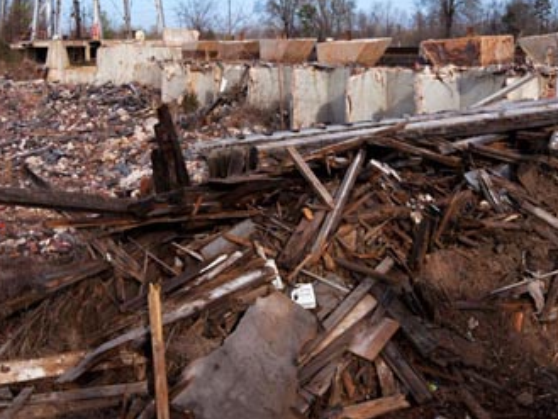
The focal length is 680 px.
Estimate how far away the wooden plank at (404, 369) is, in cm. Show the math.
Opposite edges: (385, 348), (428, 402)
Actual span ~ 36.8 cm
Span in pixels = sqrt((428 - 385)**2 + (402 - 348)**2) = 69 px
Depth = focal length * actual span / span in pixels = 680 * 36.8 / 69 = 362.7 cm
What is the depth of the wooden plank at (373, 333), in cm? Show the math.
Opposite edges: (388, 316), (357, 357)
Actual span ~ 28.6 cm
Span in pixels = sqrt((388 - 357)**2 + (357 - 316)**2) = 51 px
Depth = focal length * actual span / span in pixels = 680 * 28.6 / 51 = 381.3 cm
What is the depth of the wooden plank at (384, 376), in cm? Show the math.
Opposite edges: (381, 357), (389, 396)
Actual span ~ 21.1 cm
Span in pixels = sqrt((389 - 381)**2 + (396 - 357)**2) = 40 px
Depth = focal length * actual span / span in pixels = 680 * 21.1 / 40 = 358.7 cm
